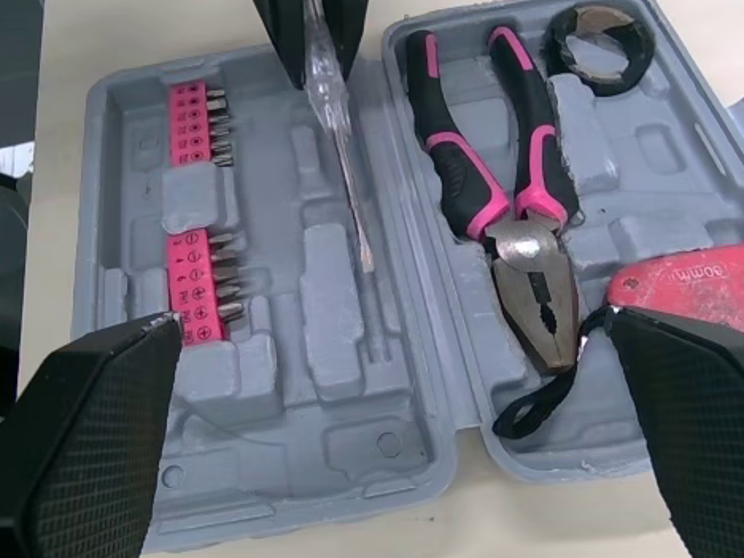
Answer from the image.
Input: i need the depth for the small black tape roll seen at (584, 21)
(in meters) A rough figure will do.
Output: Around 0.26 meters
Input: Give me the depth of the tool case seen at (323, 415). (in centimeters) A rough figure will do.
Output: Around 21 centimeters
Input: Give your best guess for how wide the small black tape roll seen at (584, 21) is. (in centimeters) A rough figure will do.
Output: Around 4 centimeters
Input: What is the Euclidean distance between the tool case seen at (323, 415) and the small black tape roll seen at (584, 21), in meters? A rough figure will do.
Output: Around 0.20 meters
